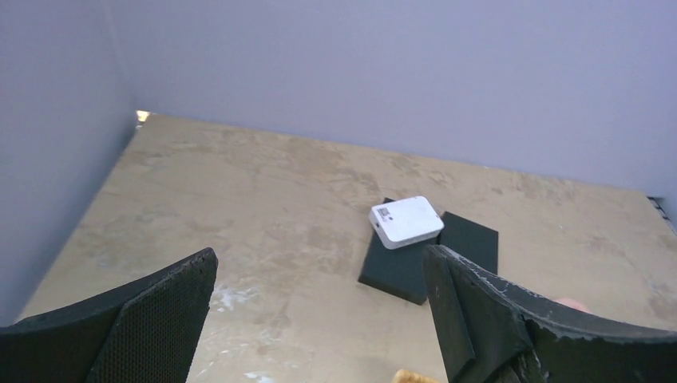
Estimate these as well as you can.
Question: Is the gap between the camera and pixel <189, 111> smaller than 40cm? Yes or no?
Answer: no

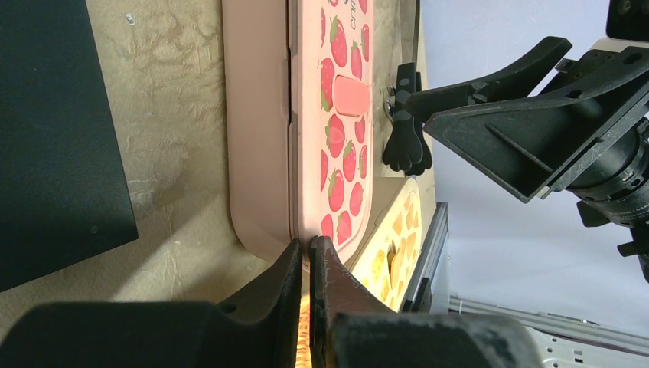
Question: Is the gap between the camera and pixel <363, 244> smaller than 10cm? Yes or no?
Answer: no

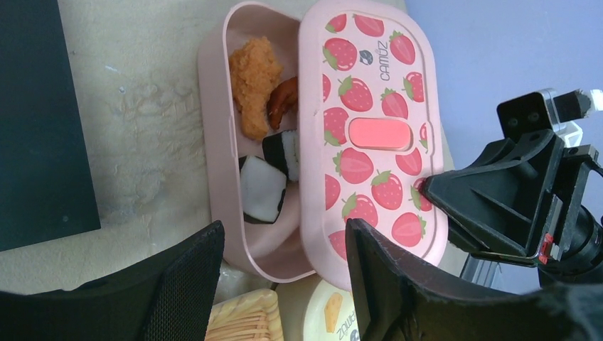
Question: Is the gap between the camera and pixel <97, 272> smaller than 10cm? Yes or no?
Answer: no

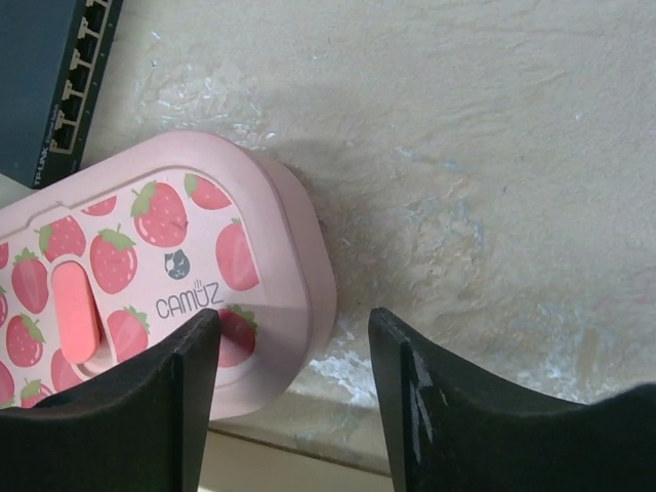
Question: Is the gap between the camera and pixel <90, 243> smaller than 8cm? Yes or no?
Answer: no

